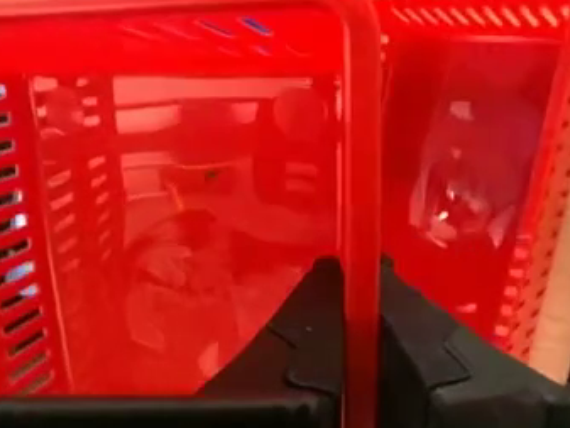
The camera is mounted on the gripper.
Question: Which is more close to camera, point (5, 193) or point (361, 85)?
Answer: point (361, 85)

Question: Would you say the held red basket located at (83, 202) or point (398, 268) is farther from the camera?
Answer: point (398, 268)

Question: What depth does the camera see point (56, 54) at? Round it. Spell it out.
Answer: fourteen centimetres

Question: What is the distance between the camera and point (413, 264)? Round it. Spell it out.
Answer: twenty-five centimetres

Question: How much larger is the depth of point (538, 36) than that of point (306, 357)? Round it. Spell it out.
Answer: thirteen centimetres

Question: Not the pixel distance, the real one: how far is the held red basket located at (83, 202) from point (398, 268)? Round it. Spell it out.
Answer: fourteen centimetres

